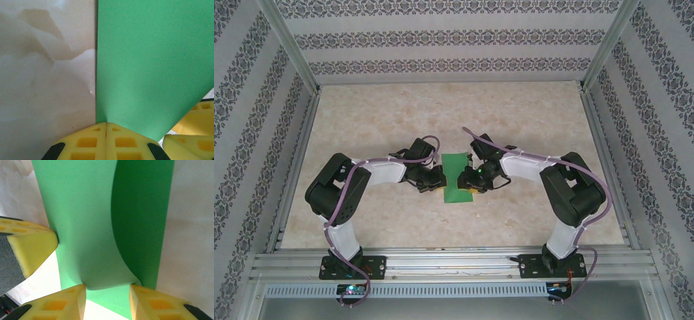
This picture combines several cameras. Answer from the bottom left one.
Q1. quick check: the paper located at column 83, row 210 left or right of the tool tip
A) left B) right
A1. A

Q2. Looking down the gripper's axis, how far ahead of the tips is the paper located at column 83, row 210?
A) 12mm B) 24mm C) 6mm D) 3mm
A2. B

